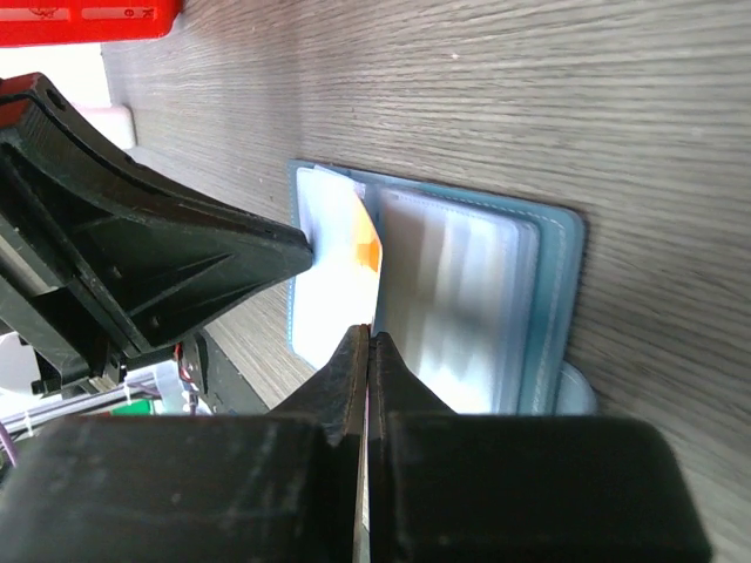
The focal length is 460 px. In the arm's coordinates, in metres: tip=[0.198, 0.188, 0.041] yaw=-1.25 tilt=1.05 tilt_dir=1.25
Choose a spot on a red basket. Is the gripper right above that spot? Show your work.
Red basket: at (42, 22)
Going straight down, the gripper lands at: (422, 320)
Error right in the image ≈ -0.246 m
Error up in the image ≈ 0.121 m
Image right, in the arm's axes = (cos(yaw), sin(yaw)) = (cos(-1.25), sin(-1.25)) = (0.315, -0.949)
Image up, in the arm's axes = (-sin(yaw), cos(yaw)) = (0.949, 0.315)
Move = error right × image right + error up × image up = -0.246 × (0.315, -0.949) + 0.121 × (0.949, 0.315) = (0.037, 0.272) m
Target = tip + move = (0.198, 0.188) + (0.037, 0.272) = (0.235, 0.460) m
Length of the move = √(0.037² + 0.272²) = 0.275 m
Lined up (within 0.02 m)? 0.275 ≥ 0.02, so no
